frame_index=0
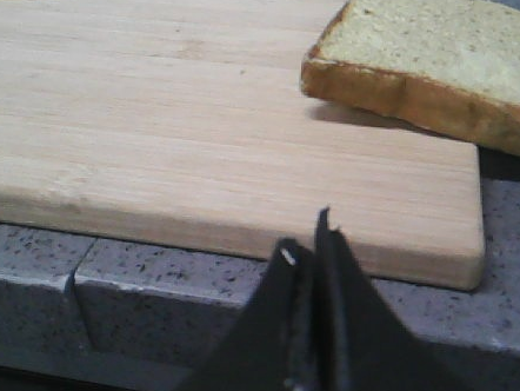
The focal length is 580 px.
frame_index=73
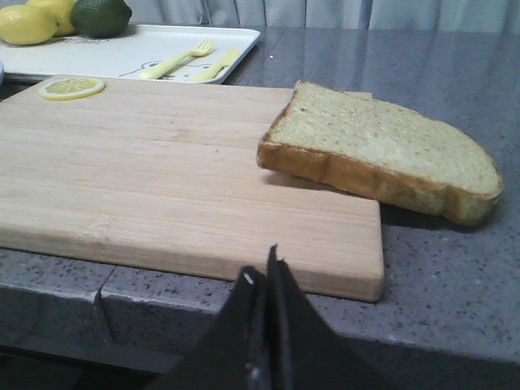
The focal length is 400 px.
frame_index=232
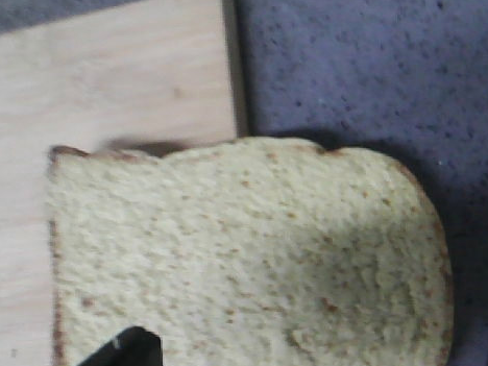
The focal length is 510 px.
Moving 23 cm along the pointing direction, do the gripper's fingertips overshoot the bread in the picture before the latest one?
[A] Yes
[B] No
[A]

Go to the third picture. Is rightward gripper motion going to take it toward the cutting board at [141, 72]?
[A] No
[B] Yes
[A]

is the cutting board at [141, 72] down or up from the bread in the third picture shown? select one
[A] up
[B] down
[A]

